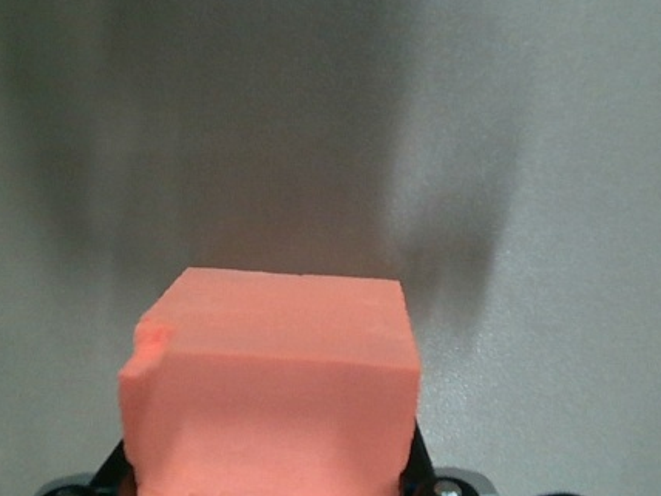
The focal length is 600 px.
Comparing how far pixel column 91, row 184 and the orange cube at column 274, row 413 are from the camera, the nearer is the orange cube at column 274, row 413.
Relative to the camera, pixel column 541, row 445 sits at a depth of 184 millimeters.
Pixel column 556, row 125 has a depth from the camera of 162 millimeters.
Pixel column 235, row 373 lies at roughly 116 millimeters from the camera.
